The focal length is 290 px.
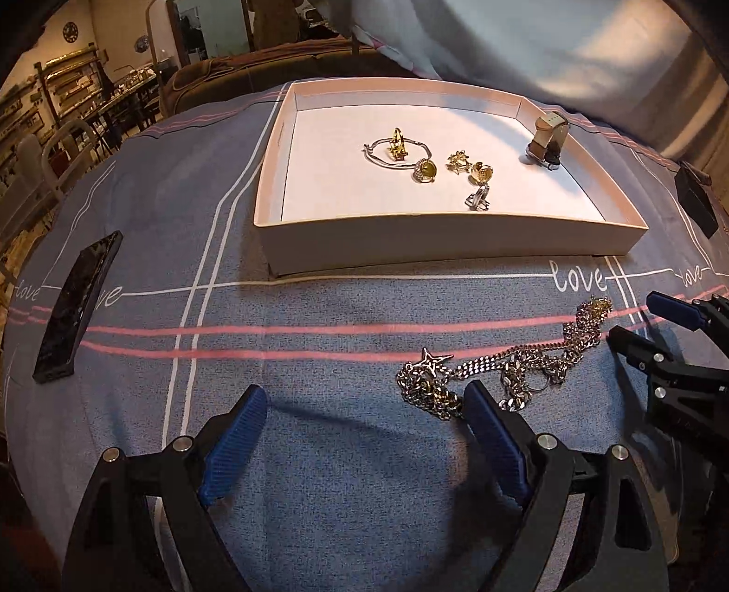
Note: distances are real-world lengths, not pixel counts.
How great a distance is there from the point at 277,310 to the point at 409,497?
0.11 m

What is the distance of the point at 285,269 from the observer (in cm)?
15.2

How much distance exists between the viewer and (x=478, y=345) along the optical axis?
0.438 ft

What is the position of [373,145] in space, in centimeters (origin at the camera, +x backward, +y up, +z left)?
(-22.3, 13.0, -0.8)

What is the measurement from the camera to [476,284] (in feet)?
0.50

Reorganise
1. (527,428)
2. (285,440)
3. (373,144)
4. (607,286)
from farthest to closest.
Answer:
(373,144) > (607,286) > (285,440) > (527,428)

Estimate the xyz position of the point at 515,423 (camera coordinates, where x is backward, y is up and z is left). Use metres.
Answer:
(-0.078, -0.042, -0.050)

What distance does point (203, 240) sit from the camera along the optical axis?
6.98 inches

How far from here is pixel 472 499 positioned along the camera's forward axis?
0.09 m

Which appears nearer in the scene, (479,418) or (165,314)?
(479,418)

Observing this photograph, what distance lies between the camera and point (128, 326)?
141 millimetres

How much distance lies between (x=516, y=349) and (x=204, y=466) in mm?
145

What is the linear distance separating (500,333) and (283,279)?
122mm

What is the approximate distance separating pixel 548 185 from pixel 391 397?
23.6 cm

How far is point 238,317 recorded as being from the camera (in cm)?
14.3

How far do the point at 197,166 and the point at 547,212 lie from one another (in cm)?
32.7

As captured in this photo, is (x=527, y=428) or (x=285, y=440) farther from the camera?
(x=285, y=440)

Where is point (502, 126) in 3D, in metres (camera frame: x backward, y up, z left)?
(-0.272, 0.207, -0.166)

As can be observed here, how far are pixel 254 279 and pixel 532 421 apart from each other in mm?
168

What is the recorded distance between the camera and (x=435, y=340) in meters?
0.14

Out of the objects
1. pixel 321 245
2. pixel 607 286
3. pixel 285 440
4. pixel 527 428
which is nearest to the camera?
pixel 527 428

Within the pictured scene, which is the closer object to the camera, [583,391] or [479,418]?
[479,418]

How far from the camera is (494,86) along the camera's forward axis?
0.37 meters
